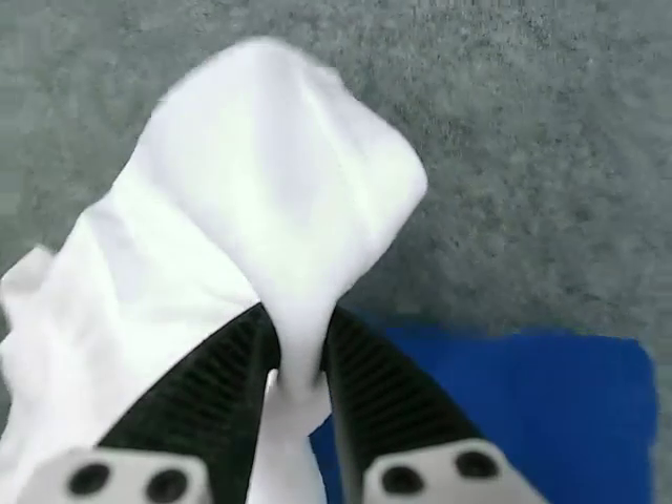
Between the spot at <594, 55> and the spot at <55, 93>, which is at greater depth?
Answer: The spot at <594, 55>.
